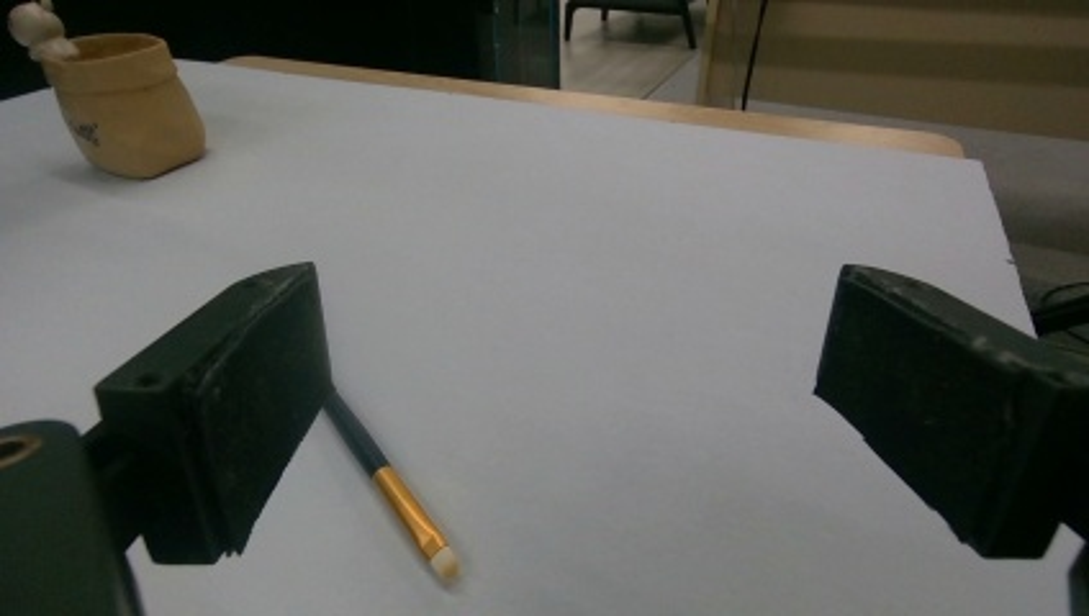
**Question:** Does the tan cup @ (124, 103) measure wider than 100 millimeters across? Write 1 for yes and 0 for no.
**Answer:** 0

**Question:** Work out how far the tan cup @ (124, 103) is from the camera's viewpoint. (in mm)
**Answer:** 348

